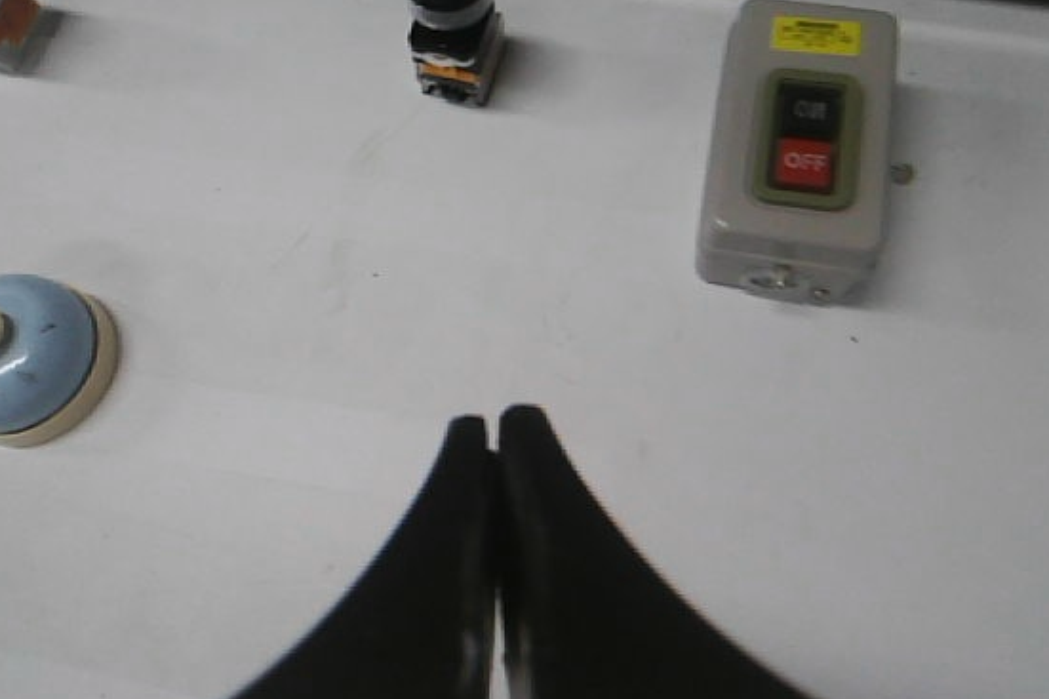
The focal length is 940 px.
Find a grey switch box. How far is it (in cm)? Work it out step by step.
Pixel: (796, 166)
Opposite edges: (783, 300), (820, 5)
Apparent size = √((820 - 783)² + (300 - 5)²) = 297 px
Actual size ≈ 10.9 cm
Distance from the camera = focal length × actual size / apparent size = 940 × 10.9 / 297 = 34.5 cm
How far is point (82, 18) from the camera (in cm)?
43.4
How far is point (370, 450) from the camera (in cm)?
34.0
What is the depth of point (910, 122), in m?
0.380
